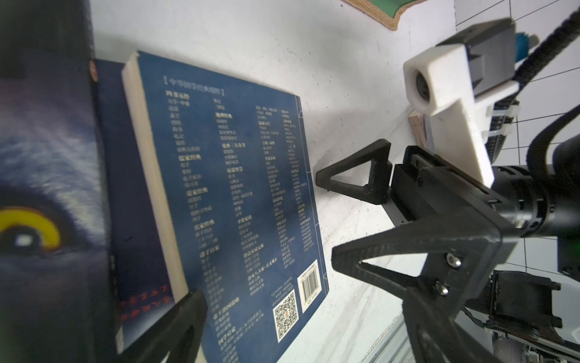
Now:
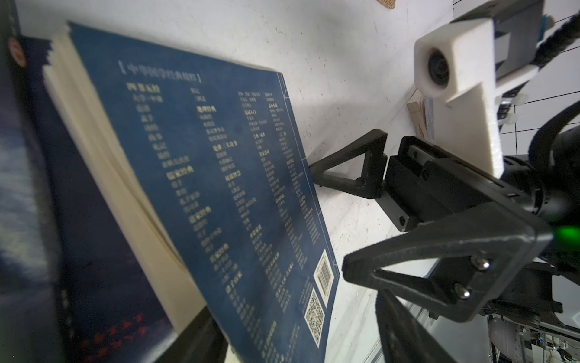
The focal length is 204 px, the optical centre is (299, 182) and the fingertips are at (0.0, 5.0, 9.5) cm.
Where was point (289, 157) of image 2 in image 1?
[294, 167]
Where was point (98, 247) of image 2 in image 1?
[136, 225]
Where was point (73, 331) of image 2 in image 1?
[117, 291]
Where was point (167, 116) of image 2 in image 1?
[190, 116]
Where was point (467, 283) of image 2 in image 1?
[444, 280]
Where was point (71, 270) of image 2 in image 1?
[116, 242]
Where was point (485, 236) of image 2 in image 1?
[453, 235]
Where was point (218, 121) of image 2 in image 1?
[232, 126]
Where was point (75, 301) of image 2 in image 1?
[118, 267]
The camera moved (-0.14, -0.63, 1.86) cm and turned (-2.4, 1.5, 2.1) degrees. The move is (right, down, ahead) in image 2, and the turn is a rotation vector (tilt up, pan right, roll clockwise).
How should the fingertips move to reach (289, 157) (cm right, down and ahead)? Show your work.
Match in image 1: (294, 167)
Lens distortion: small
Corrected for the turn = (294, 167) rotated by (2.4, -1.5, -2.1) degrees = (288, 159)
Disparity in y = 159 - 157 = 2 px, too small to triangulate
Depth: about 15.1 cm
Right of the camera: about -0.8 cm
Down from the camera: about -1.7 cm
From the fingertips = (right, down, depth) - fingertips = (-0.8, -1.7, 15.1) - (0.0, 5.0, 9.5) = (-0.8, -6.7, 5.6) cm
Between the fingers? no
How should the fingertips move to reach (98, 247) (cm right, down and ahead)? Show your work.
Match in image 1: (136, 225)
Lens distortion: small
Corrected for the turn = (136, 225) rotated by (2.4, -1.5, -2.1) degrees = (130, 223)
Disparity in x = 130 - 98 = 32 px
Pixels from centre = 130 - 299 = -169 px
Depth = (focal length * move right - pixels from centre * move ahead) / disparity = (204 * (-0.14) - (-169) * 1.86) / 32 = (-28.56 - (-314.34)) / 32 = 285.78 / 32 = 8.9 cm
Right of the camera: about -8.9 cm
Down from the camera: about 2.7 cm
From the fingertips = (right, down, depth) - fingertips = (-8.9, 2.7, 8.9) - (0.0, 5.0, 9.5) = (-8.9, -2.3, -0.6) cm
Between the fingers? no
